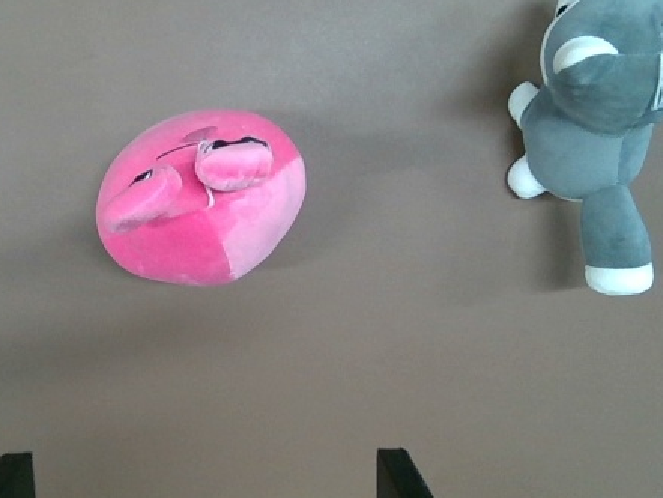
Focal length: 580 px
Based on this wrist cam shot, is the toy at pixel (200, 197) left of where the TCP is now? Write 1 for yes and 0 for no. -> 1
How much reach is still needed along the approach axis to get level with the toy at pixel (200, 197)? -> Estimated 280 mm.
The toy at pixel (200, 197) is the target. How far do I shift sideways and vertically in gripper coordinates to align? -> The gripper should go 20 mm to the left and 66 mm up.
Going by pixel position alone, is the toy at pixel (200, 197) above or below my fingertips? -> In the image, the toy at pixel (200, 197) is above the fingertips.
